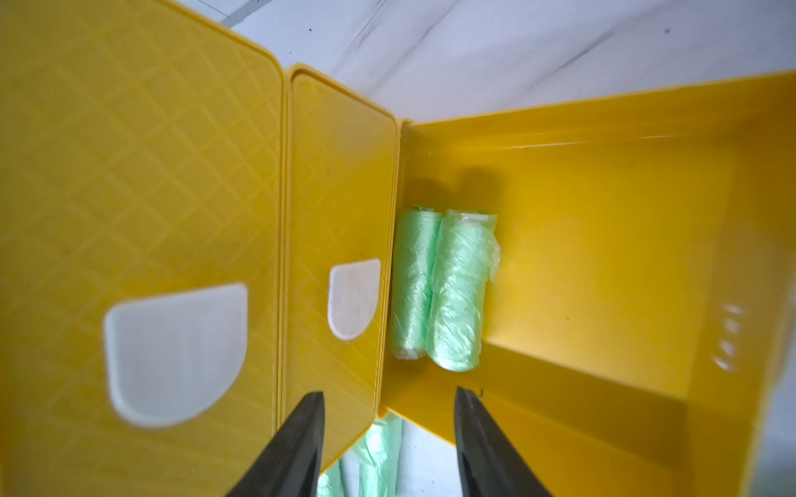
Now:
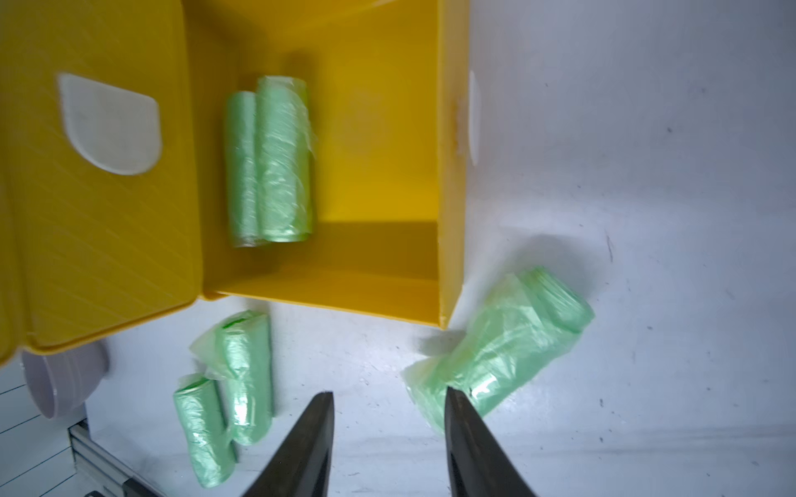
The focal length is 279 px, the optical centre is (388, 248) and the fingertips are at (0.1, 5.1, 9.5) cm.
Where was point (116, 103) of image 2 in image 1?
[358, 278]
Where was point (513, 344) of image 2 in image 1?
out of view
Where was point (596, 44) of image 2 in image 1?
out of view
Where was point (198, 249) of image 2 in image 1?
[382, 377]
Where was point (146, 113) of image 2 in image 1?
[373, 276]
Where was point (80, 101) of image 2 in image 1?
[339, 288]
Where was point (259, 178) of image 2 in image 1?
[435, 303]
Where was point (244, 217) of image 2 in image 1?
[410, 331]
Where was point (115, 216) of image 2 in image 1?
[339, 370]
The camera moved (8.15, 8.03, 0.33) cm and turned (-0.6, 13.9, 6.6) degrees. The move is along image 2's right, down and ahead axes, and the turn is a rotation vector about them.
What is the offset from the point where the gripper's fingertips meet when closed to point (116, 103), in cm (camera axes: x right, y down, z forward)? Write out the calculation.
Match in image 1: (358, 278)
Lens distortion: small
Without the rotation = (358, 278) rotated by (0.6, -13.9, -6.6) degrees = (290, 284)
Shift in y = 284 - 103 = 181 px
Pixels from centre = 284 - 248 = 36 px
Depth = (focal length · move down - pixels from centre · move ahead) / shift = (279 · 8.03 - 36 · 0.33) / 181 = (2240.37 - 11.88) / 181 = 2228.49 / 181 = 12.3 cm
Right of the camera ≈ -12.1 cm
Down from the camera ≈ -6.0 cm
Offset = (right, down, depth) - fingertips = (-12.1, -6.0, 12.3) - (0.1, 5.1, 9.5) = (-12.2, -11.1, 2.8) cm
Is that point where the fingertips would close? no
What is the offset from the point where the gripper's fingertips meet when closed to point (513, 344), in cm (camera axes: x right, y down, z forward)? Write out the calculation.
Match in image 1: out of view, so can't triangulate
Depth ≈ 15.0 cm
Right of the camera ≈ 6.7 cm
Down from the camera ≈ 4.8 cm
Offset = (right, down, depth) - fingertips = (6.7, 4.8, 15.0) - (0.1, 5.1, 9.5) = (6.6, -0.3, 5.5) cm
Is that point where the fingertips would close? no
